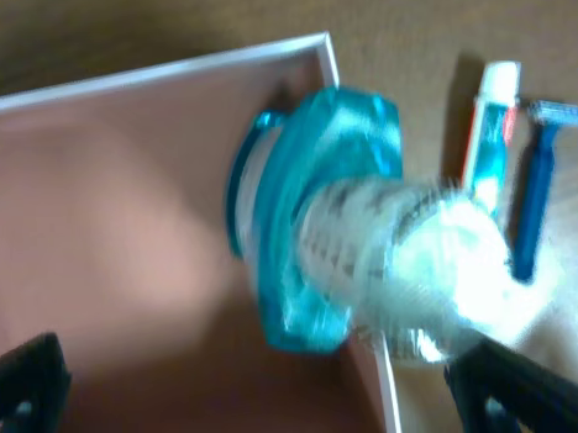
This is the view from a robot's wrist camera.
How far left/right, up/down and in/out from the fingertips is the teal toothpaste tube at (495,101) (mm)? It's 138 mm right, 27 mm up and 170 mm forward.
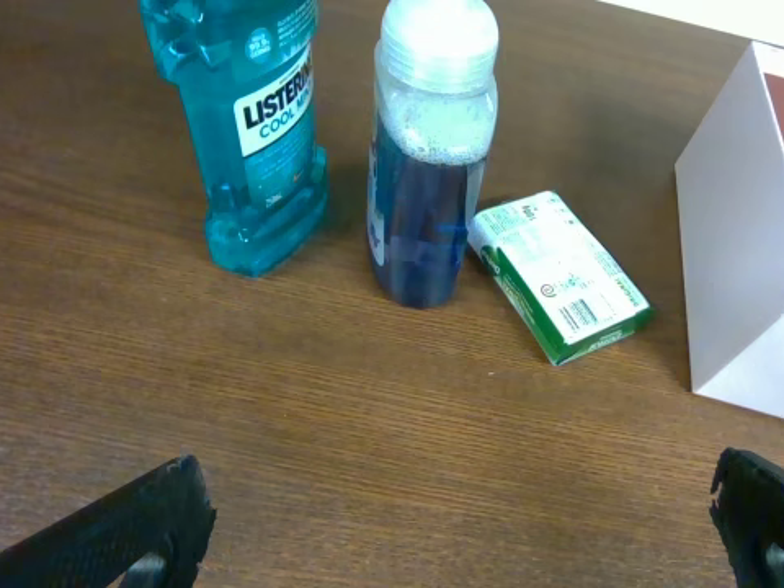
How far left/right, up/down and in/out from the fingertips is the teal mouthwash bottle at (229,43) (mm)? It's 77 mm left, 71 mm up and 117 mm forward.
